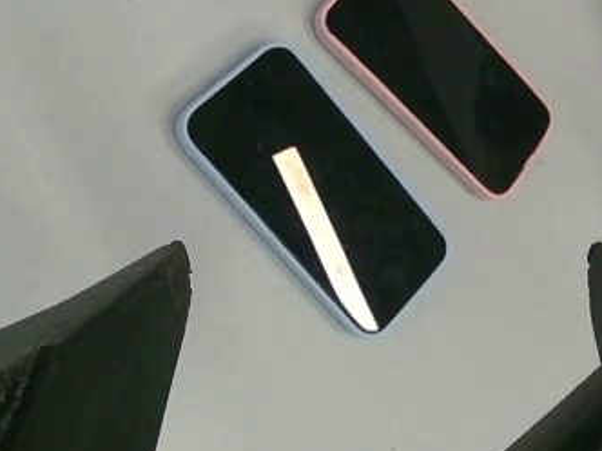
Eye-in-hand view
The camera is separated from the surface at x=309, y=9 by 37.0 cm.
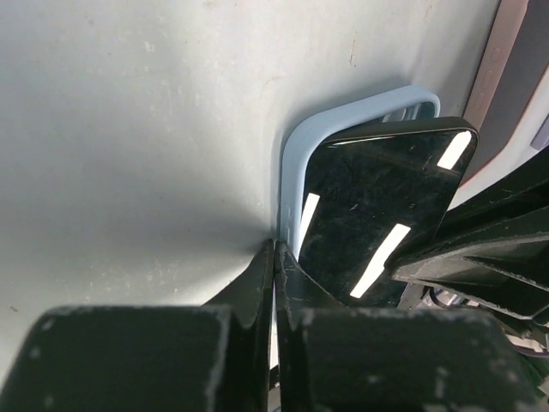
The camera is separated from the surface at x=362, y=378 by 3.0 cm.
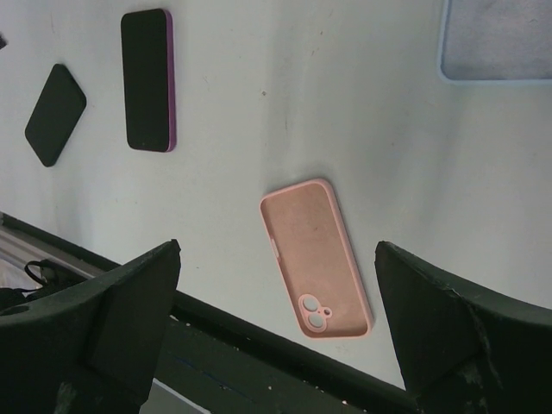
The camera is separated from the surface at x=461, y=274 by 25.9 cm.
